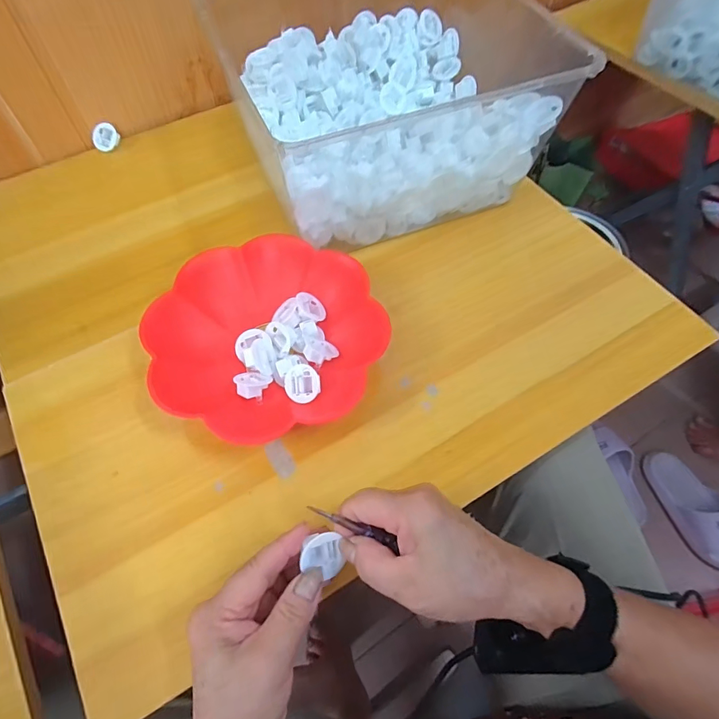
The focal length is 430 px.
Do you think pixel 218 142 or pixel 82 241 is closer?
pixel 82 241

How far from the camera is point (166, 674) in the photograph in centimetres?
26.8

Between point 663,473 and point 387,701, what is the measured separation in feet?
2.129

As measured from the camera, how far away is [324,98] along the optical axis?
502 millimetres

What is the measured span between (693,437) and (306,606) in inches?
38.29

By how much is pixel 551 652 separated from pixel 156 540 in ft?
0.895

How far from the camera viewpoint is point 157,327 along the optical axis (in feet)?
1.175

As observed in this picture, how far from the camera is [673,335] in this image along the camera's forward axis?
1.375ft

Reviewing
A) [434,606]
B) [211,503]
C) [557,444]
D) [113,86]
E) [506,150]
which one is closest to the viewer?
[434,606]

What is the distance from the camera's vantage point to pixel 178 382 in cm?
34.1

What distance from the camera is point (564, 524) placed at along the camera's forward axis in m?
0.352

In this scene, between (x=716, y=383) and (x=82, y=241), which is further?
(x=716, y=383)

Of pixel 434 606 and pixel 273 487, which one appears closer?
pixel 434 606

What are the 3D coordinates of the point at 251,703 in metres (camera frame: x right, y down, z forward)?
(-0.057, 0.180, 0.210)

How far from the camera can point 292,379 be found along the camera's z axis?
0.365 m

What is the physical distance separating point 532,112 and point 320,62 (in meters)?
0.241

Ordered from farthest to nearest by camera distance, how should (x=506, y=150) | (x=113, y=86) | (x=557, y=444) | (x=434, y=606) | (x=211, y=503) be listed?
(x=113, y=86) → (x=506, y=150) → (x=557, y=444) → (x=211, y=503) → (x=434, y=606)

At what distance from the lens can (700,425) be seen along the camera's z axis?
902 mm

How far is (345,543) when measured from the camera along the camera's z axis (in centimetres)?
26.4

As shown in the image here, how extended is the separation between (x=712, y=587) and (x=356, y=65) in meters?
1.008

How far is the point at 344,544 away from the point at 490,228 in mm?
375

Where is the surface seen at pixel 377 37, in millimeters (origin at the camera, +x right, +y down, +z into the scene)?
(19, -374, 526)

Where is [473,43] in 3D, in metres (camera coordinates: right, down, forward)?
(0.156, -0.439, 0.636)
